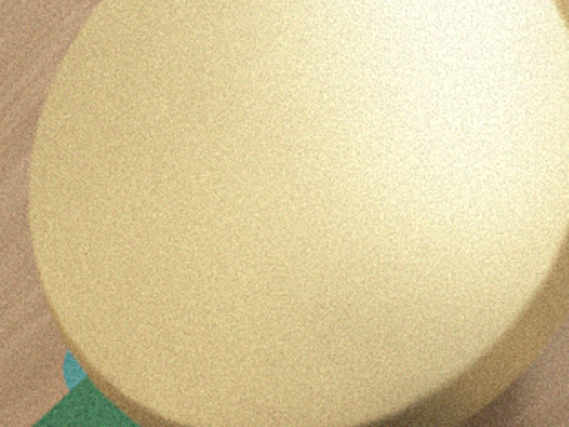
Query: Ranking point <60, 229> and point <49, 404> by distance from the camera, which comes out farther? Use a full sentence.
Result: In terms of distance to the camera, between point <60, 229> and point <49, 404> the larger belongs to point <49, 404>.
Query: Give an estimate of the distance between the can @ <322, 177> and point <49, 404>. Report lengths in cm. Use a full sentence.
Result: The straight-line distance between the can @ <322, 177> and point <49, 404> is 19.3 centimeters.
Query: How far off is the can @ <322, 177> from whoever took this picture in cm? Use a full sentence.
Result: The depth of the can @ <322, 177> is 4.7 centimeters.
Query: Tell me how far into the scene point <506, 157> sits, measured from the camera. Report lengths in cm. Use a full sentence.
Result: The depth of point <506, 157> is 4.1 centimeters.
